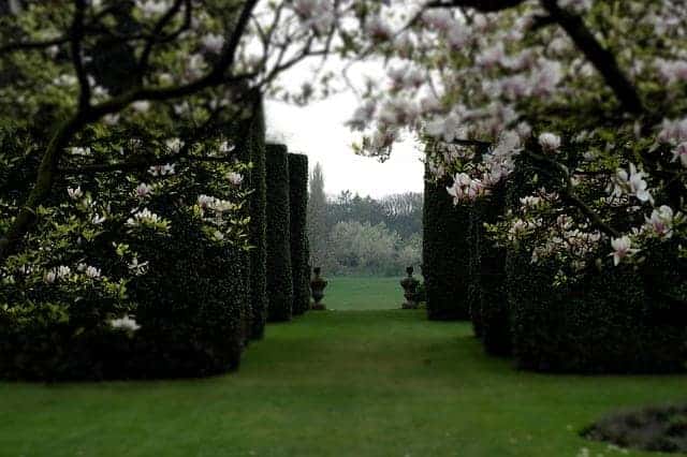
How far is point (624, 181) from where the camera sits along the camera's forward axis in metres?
5.91

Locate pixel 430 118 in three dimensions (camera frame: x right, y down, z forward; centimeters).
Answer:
(58, -73, 533)

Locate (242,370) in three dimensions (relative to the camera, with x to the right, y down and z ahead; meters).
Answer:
(-1.64, 2.30, 13.00)

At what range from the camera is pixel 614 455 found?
737 cm

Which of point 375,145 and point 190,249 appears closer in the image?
point 375,145

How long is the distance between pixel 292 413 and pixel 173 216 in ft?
15.0

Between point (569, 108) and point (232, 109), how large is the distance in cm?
213

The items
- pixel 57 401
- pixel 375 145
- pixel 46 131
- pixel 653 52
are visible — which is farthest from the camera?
pixel 57 401

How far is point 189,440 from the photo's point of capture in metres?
8.18

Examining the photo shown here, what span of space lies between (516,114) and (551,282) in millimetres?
8256

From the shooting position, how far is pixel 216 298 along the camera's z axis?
42.9ft

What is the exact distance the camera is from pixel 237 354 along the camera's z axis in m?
13.0

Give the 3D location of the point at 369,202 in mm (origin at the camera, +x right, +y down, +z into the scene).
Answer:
(2370, -2370, 72375)

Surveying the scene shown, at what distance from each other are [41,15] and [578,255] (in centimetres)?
640

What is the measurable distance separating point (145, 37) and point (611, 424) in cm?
628

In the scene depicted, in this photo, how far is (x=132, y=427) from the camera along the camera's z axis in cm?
880

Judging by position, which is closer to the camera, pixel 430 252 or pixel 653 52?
pixel 653 52

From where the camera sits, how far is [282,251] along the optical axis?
72.2ft

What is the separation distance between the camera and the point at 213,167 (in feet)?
33.7

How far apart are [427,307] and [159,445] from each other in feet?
50.4

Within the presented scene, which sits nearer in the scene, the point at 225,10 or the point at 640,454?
the point at 225,10

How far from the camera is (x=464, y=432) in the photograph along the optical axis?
330 inches

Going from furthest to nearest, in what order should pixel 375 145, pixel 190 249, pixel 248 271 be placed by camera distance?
pixel 248 271, pixel 190 249, pixel 375 145
